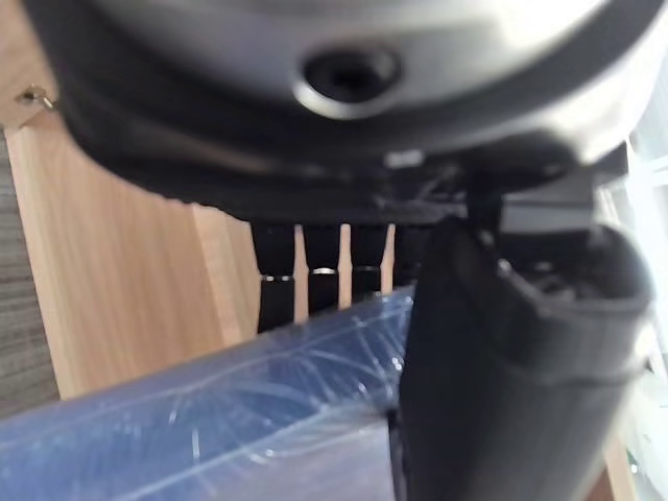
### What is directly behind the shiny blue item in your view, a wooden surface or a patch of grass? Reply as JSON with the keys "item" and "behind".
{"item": "shiny blue item", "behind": "wooden surface"}

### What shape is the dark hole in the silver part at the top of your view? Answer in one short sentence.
The dark hole is round.

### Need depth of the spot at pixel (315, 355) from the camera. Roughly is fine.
4 inches

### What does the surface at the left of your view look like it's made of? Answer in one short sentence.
It looks like pale, light-brown wood.

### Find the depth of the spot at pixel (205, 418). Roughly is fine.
3 inches

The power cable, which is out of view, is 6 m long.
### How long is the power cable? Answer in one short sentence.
The power cable is 6 m long.

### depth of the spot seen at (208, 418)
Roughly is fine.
3 inches

